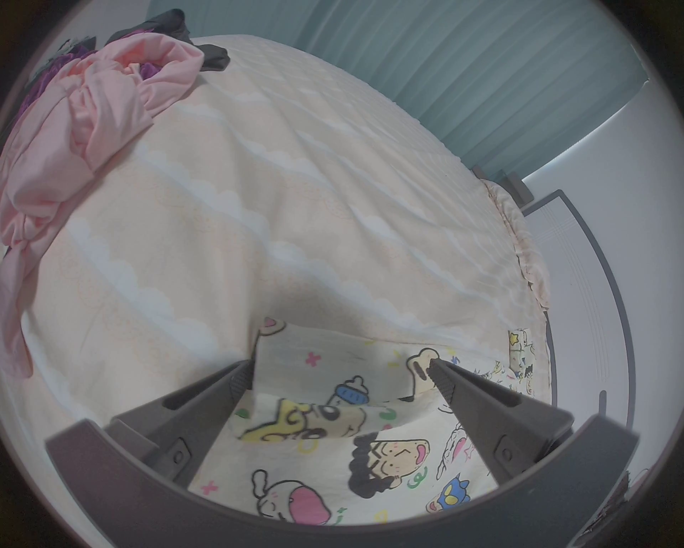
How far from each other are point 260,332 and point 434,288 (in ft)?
0.542

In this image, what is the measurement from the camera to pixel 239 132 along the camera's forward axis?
5.26 inches

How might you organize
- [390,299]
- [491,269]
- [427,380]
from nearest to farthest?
[427,380]
[390,299]
[491,269]

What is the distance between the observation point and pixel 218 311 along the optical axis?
3.28 inches

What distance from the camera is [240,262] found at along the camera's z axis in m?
0.098

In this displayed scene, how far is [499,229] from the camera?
1.807 feet

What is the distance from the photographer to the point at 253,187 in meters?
0.120

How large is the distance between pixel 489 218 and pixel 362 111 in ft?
1.748

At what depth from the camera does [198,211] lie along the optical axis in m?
0.095

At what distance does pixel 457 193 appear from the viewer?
0.387 meters

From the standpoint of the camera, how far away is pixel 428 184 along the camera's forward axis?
29.5cm

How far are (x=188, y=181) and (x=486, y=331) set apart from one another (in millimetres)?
358

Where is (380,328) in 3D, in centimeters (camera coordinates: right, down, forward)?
(2.8, 3.9, 12.6)

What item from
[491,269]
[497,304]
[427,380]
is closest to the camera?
[427,380]

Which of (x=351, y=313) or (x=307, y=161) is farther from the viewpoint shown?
(x=307, y=161)

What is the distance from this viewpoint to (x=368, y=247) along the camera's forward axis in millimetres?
152

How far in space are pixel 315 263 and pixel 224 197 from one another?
78 mm

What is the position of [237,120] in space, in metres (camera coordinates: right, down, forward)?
(-0.104, -0.155, 0.138)

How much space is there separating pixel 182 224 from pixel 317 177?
11.4 centimetres

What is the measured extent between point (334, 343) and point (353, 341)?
1.3 cm

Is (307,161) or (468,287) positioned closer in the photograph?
(307,161)

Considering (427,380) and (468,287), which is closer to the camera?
(427,380)

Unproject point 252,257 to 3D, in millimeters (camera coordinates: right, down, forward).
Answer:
(-52, -10, 103)
